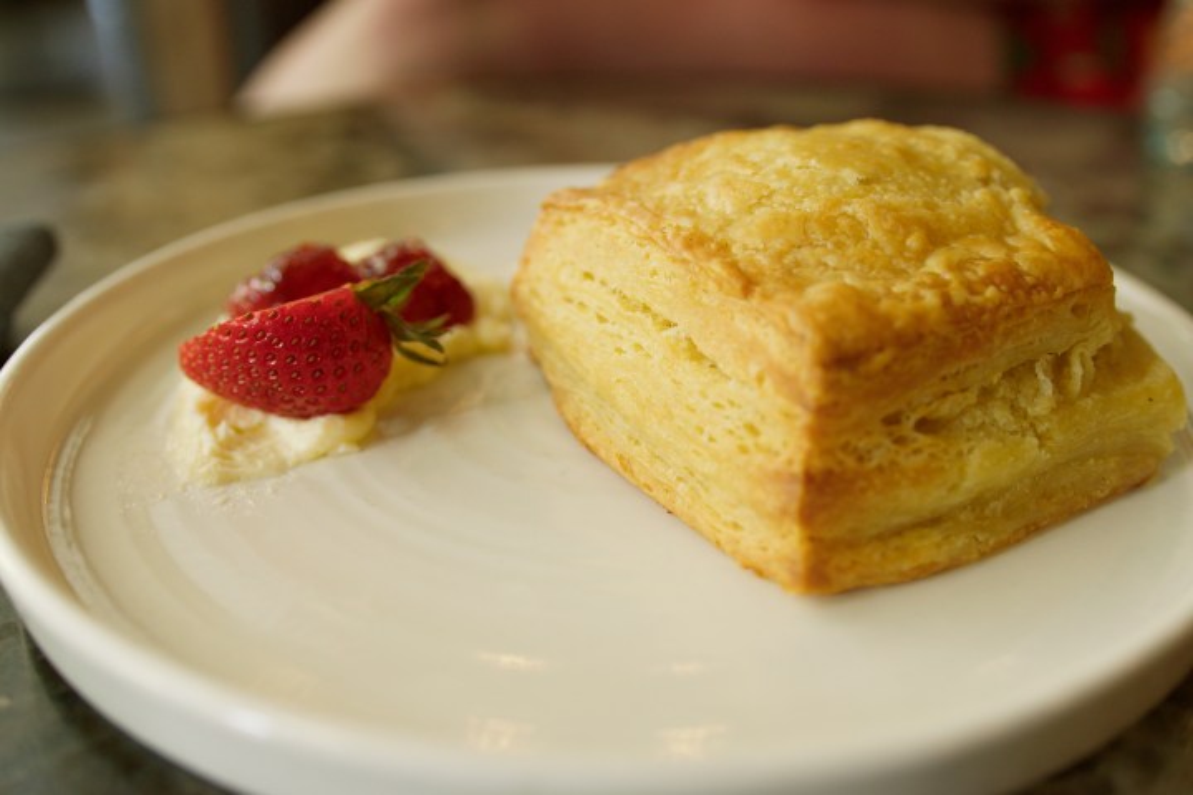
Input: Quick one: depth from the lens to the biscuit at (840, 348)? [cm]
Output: About 22.2 centimetres
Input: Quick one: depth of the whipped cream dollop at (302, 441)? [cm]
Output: About 26.1 centimetres
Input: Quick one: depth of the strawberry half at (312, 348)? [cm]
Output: About 25.7 centimetres
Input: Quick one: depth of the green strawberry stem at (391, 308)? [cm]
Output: About 26.8 centimetres
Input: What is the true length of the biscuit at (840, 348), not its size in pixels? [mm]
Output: About 93 millimetres
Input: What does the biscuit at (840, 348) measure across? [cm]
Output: About 6.5 centimetres
